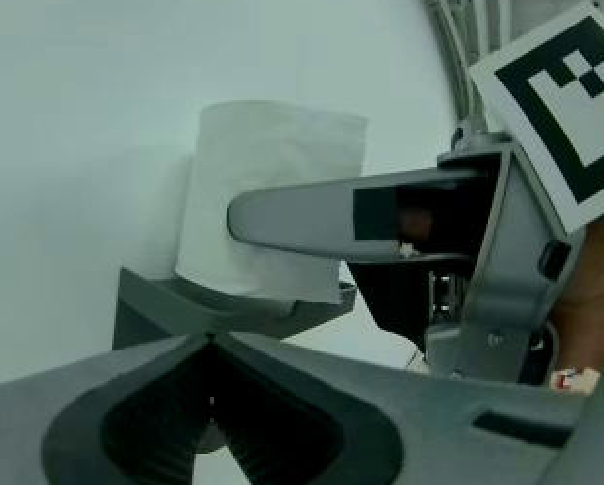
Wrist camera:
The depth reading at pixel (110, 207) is 156mm.
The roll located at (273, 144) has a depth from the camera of 139mm.
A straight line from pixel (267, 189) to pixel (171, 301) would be 73mm long.
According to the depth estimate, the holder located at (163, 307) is 140mm from the camera.
